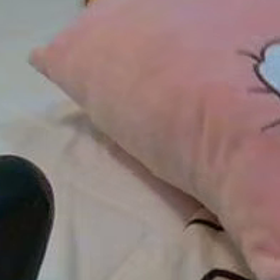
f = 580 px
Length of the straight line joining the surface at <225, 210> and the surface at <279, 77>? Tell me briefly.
They're about 7.7 cm apart.
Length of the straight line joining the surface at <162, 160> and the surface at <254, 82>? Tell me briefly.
They're about 10.1 cm apart.
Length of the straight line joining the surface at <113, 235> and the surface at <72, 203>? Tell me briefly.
They're about 5.5 cm apart.
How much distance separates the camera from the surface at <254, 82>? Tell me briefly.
That's 30.9 cm.
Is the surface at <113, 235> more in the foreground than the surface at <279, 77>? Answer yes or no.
No.
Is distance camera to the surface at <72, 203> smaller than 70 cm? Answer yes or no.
Yes.
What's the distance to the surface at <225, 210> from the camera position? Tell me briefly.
30.5 cm.
